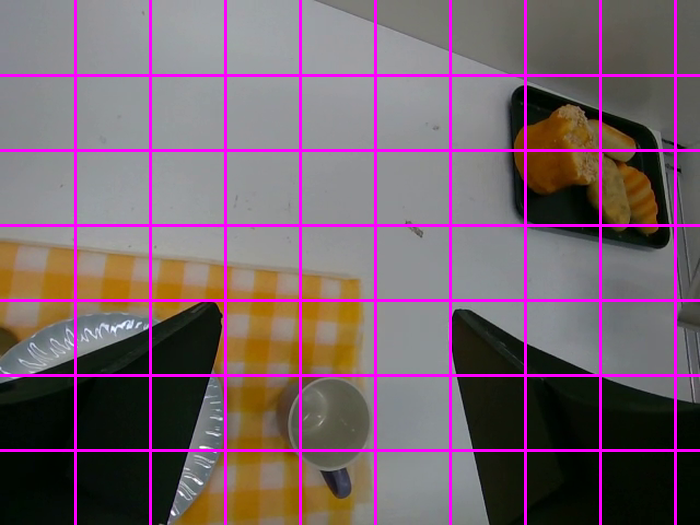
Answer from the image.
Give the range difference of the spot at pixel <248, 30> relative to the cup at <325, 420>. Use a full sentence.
The spot at pixel <248, 30> is farther from the camera than the cup at <325, 420> by 10.8 cm.
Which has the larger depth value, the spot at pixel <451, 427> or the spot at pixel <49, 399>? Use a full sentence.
Comparing how far the spot at pixel <451, 427> and the spot at pixel <49, 399> are from the camera, the farther is the spot at pixel <451, 427>.
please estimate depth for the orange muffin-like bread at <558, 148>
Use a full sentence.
The distance between the lens and the orange muffin-like bread at <558, 148> is 60.0 cm.
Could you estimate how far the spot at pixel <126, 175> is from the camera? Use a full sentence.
Relative to the camera, the spot at pixel <126, 175> sits at a depth of 46.4 cm.
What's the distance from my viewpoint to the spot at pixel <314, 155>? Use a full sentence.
The image puts the spot at pixel <314, 155> at a depth of 55.3 cm.
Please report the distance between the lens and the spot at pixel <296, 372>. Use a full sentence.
The spot at pixel <296, 372> sits 48.3 cm from the camera.
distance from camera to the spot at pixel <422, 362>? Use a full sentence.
The spot at pixel <422, 362> appears at a camera distance of 55.2 cm.
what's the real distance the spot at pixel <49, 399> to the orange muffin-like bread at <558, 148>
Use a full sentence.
Taking depth into account, the spot at pixel <49, 399> and the orange muffin-like bread at <558, 148> are 65.9 cm apart.
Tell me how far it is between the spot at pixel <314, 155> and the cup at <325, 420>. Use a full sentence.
The straight-line distance between the spot at pixel <314, 155> and the cup at <325, 420> is 32.2 cm.
